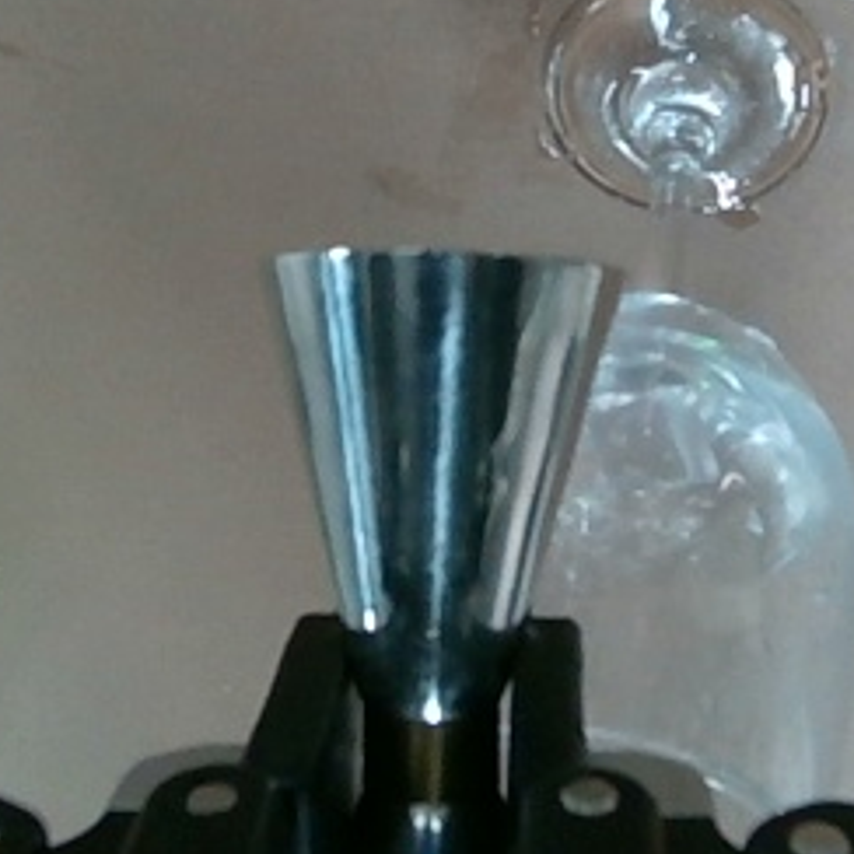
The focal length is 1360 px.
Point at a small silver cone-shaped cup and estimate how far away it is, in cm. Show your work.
Pixel: (442, 362)
Opposite edges: (415, 718), (449, 254)
Apparent size = sqrt((449 - 415)^2 + (718 - 254)^2) = 465 px
Real size: about 4.8 cm
Depth = focal length * real size / apparent size = 1360 * 4.8 / 465 = 14.0 cm
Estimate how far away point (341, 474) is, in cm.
13.9
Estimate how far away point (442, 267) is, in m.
0.13
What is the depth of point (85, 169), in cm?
38.1
